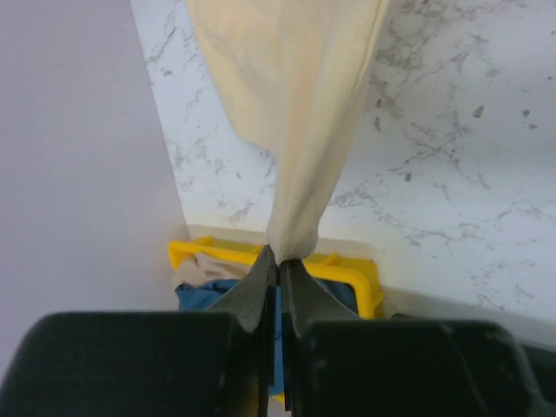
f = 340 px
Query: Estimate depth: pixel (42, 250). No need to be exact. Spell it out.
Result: Forty-six centimetres.
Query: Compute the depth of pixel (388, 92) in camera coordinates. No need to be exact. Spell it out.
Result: Thirty-three centimetres.
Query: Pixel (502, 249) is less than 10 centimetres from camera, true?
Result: No.
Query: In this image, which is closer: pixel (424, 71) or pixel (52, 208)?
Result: Pixel (424, 71).
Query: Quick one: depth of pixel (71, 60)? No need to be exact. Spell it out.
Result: Forty-seven centimetres.
